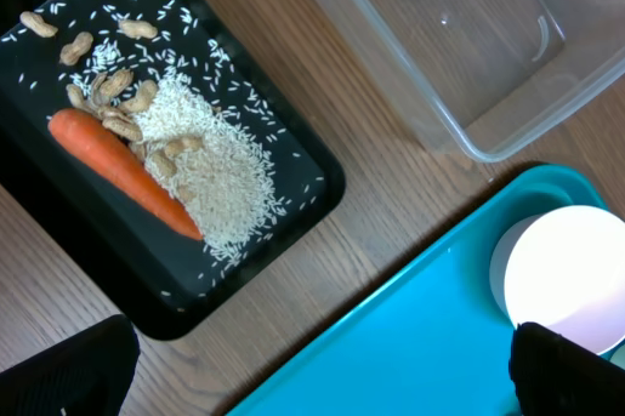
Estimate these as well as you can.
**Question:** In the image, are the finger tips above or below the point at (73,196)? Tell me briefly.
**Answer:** In the image, the finger tips are below the point at (73,196).

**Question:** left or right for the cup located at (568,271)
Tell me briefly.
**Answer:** Hmm, right.

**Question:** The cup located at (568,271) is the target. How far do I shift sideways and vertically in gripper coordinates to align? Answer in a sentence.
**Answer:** The gripper should go 8.2 inches right and 5.1 inches down.

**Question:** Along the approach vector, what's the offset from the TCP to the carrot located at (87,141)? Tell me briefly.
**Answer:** 7.8 inches in the pointing direction.

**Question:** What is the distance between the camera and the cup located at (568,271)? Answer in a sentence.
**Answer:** Its depth is about 13.1 inches.

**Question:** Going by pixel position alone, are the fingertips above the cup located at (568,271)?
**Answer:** No.

